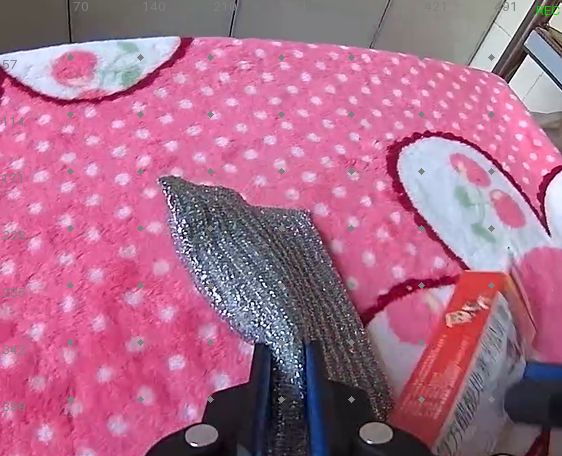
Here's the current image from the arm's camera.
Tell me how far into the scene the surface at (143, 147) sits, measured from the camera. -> 20.8 cm.
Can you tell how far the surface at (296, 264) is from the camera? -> 14.9 cm.
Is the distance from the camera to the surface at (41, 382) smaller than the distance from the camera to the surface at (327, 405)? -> No.
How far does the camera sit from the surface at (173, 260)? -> 17.5 cm.
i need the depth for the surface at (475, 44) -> 112.1 cm.
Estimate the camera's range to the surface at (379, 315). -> 18.5 cm.
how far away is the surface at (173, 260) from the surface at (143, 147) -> 7.0 cm.
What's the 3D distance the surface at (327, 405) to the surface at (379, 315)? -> 10.4 cm.
